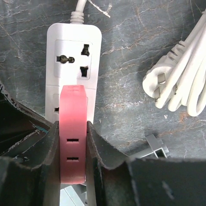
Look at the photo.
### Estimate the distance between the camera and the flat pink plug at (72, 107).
The z-distance from the camera to the flat pink plug at (72, 107) is 10.9 centimeters.

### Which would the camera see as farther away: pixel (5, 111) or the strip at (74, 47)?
Of pixel (5, 111) and the strip at (74, 47), the more remote from the camera is the strip at (74, 47).

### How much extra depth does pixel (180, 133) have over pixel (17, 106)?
Along the optical axis, pixel (180, 133) is offset behind pixel (17, 106) by 9.9 centimeters.

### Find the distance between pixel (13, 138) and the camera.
Pixel (13, 138) is at a depth of 13.3 centimeters.

